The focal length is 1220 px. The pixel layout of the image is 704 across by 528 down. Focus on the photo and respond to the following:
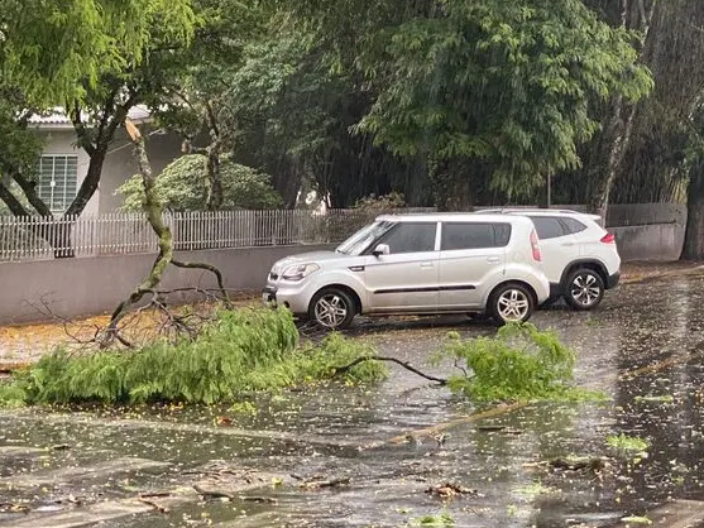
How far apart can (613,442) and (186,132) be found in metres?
19.3

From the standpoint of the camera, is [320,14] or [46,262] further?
[320,14]

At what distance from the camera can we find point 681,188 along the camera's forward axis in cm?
4463

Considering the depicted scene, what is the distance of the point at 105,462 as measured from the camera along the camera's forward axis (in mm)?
9598

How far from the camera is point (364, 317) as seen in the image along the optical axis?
69.1 ft

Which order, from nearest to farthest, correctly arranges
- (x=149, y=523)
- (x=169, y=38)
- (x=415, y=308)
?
(x=149, y=523)
(x=415, y=308)
(x=169, y=38)

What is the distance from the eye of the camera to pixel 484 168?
27623mm

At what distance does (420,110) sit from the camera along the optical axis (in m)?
25.3

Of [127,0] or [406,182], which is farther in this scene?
[406,182]

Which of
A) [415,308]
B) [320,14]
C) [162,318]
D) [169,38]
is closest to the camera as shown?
[162,318]

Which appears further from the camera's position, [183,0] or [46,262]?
[46,262]

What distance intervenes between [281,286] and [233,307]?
213 inches

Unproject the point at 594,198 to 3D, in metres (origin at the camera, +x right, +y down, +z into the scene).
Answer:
(6.69, -1.80, 33.98)

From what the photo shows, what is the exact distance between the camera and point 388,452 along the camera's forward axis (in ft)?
33.0

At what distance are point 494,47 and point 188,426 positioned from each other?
15139mm

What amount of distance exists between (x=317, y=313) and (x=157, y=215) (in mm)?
4567

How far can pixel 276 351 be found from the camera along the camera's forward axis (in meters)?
13.5

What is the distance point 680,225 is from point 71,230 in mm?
25972

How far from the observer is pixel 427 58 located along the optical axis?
24.3m

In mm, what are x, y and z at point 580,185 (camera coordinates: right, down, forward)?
(6717, -2324, 36197)

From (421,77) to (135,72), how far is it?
18.9 ft

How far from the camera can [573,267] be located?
22317 millimetres

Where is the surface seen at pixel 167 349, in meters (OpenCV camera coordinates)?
(-1.85, 0.86, 12.26)
